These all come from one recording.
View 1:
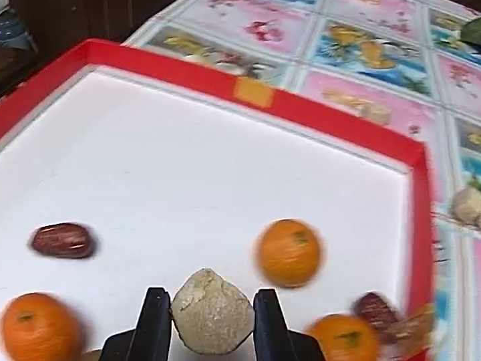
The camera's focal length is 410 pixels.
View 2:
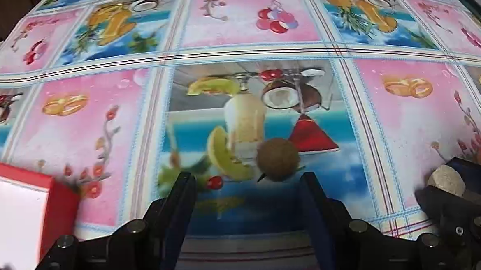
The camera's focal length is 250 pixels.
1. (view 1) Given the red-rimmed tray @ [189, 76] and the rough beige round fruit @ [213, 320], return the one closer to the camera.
the rough beige round fruit
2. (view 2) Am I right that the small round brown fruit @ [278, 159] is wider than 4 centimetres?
no
